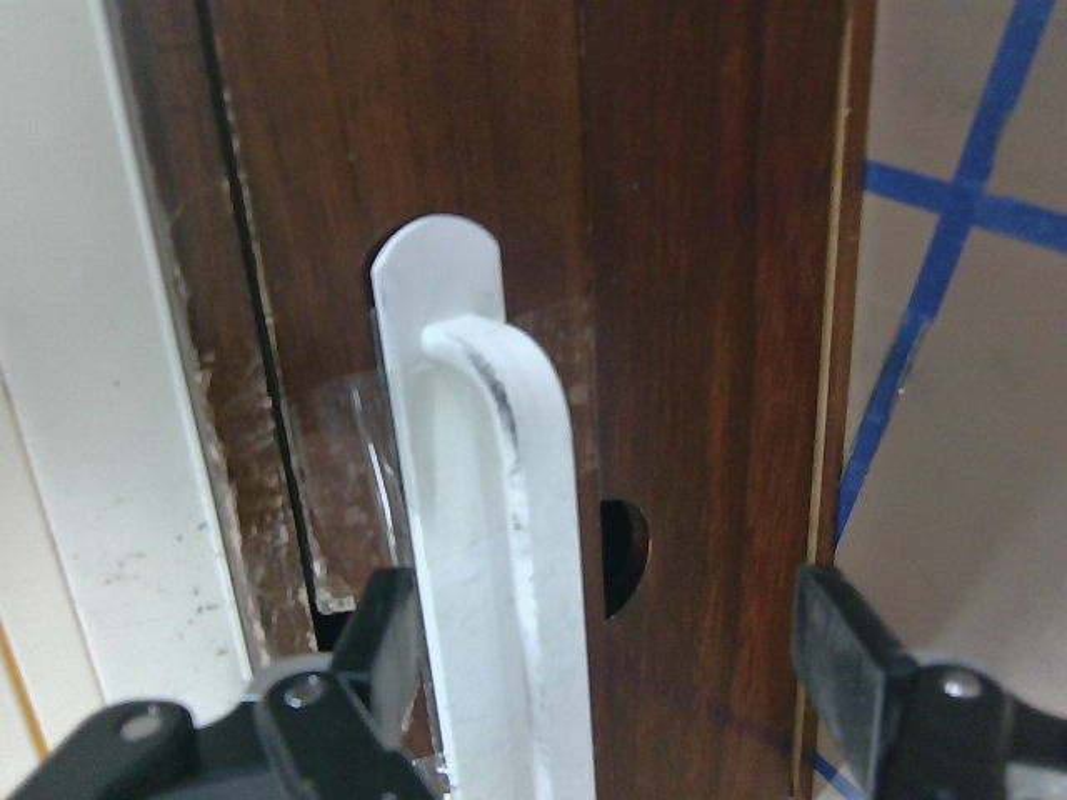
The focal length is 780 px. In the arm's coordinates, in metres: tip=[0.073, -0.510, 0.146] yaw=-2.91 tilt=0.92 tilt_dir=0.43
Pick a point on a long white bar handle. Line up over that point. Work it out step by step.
Long white bar handle: at (487, 590)
Where the gripper would land: (602, 586)
Error right in the image ≈ -0.030 m
Error up in the image ≈ -0.014 m
Image right, in the arm's axes = (cos(yaw), sin(yaw)) = (cos(-2.91), sin(-2.91)) = (-0.973, -0.230)
Image up, in the arm's axes = (-sin(yaw), cos(yaw)) = (0.230, -0.973)
Move = error right × image right + error up × image up = -0.030 × (-0.973, -0.230) + (-0.014) × (0.230, -0.973) = (0.026, 0.021) m
New position = tip + move = (0.073, -0.510) + (0.026, 0.021) = (0.099, -0.489) m
Length of the move = √(0.026² + 0.021²) = 0.033 m
Lined up before the move (within 0.02 m)? 0.033 ≥ 0.02, so no
